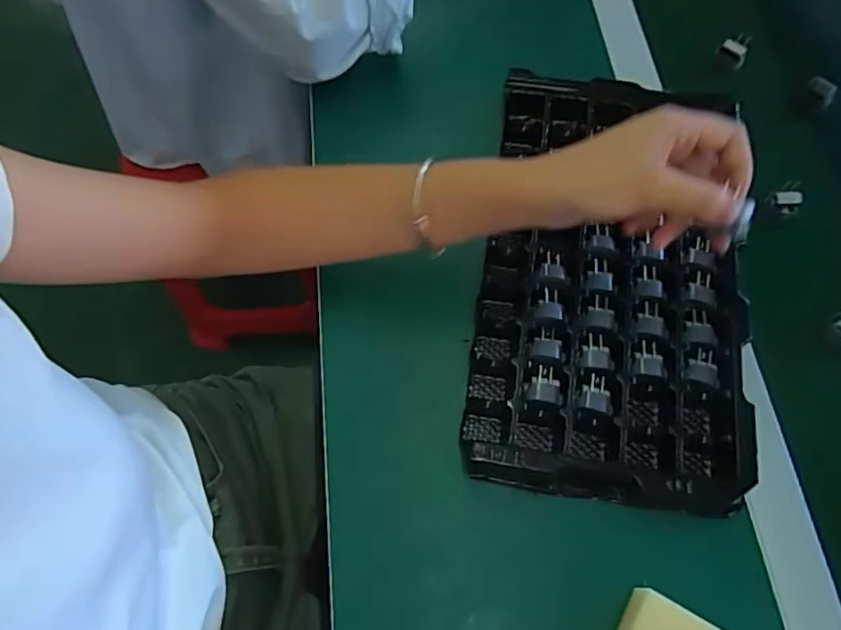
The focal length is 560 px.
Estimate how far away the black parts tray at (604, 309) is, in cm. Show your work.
Edge pixels: (612, 79), (615, 504)
Physical size ≈ 33.9 cm
Apparent size = √((615 − 612)² + (504 − 79)²) = 425 px
Depth = focal length × physical size ÷ apparent size = 560 × 33.9 ÷ 425 = 44.7 cm
